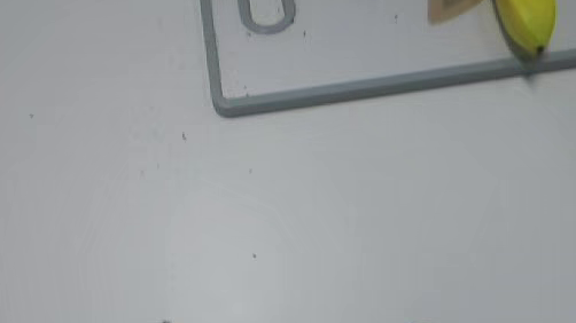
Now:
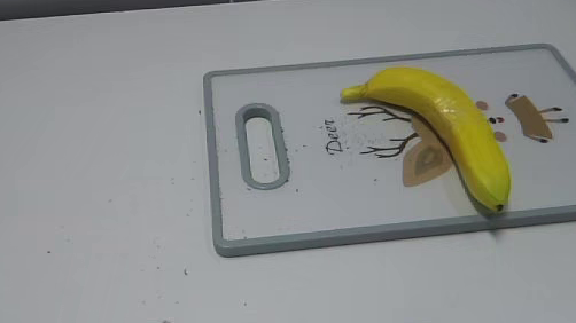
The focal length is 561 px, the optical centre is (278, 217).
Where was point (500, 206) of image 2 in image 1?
[541, 48]
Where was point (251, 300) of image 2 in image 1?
[257, 166]
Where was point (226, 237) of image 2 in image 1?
[226, 95]
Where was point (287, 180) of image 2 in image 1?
[293, 21]
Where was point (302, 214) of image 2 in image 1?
[311, 64]
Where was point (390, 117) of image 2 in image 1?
out of view
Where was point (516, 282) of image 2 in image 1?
[549, 136]
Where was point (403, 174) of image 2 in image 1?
[428, 8]
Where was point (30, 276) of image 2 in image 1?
[14, 144]
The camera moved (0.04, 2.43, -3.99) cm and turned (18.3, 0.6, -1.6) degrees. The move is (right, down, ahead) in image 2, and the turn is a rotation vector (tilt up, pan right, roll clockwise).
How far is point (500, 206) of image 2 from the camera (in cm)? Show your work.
In image 1: (541, 48)
Lens distortion: small
Without the rotation = (541, 48) rotated by (-18.3, -0.6, 1.6) degrees = (525, 239)
Disparity in y = 239 - 206 = 33 px
Pixels from centre = 239 - 217 = 22 px
Depth = (focal length × move down - pixels from centre × move ahead) / disparity = (561 × 2.43 - 22 × (-3.99)) / 33 = (1363.23 - (-87.78)) / 33 = 1451.01 / 33 = 44.0 cm
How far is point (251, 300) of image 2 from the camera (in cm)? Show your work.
In image 1: (257, 166)
Lens distortion: small
Without the rotation = (257, 166) rotated by (-18.3, -0.6, 1.6) degrees = (249, 347)
Disparity in y = 347 - 300 = 47 px
Pixels from centre = 347 - 217 = 130 px
Depth = (focal length × move down - pixels from centre × move ahead) / disparity = (561 × 2.43 - 130 × (-3.99)) / 47 = (1363.23 - (-518.7)) / 47 = 1881.93 / 47 = 40.0 cm
